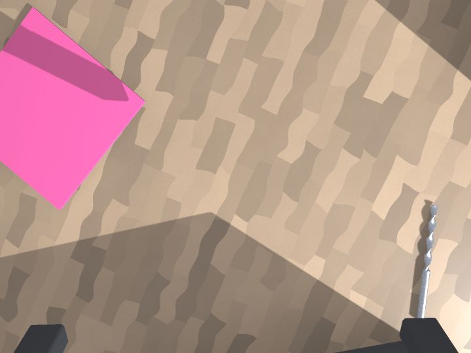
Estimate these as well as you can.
How far away is the tile at (57, 108) from the hand's fingertips?
1. 25cm
2. 13cm
Answer: 2. 13cm
Please check if the fingers are aligned to the drill bit within 5cm.
1. Yes
2. No
Answer: 2. No
In this image, how far are the gripper's fingertips from the surface at (127, 174)?
1. 5cm
2. 42cm
3. 10cm
4. 20cm
Answer: 3. 10cm
How far must the fingertips go to be at the surface at (116, 104)?
1. 12cm
2. 25cm
Answer: 1. 12cm
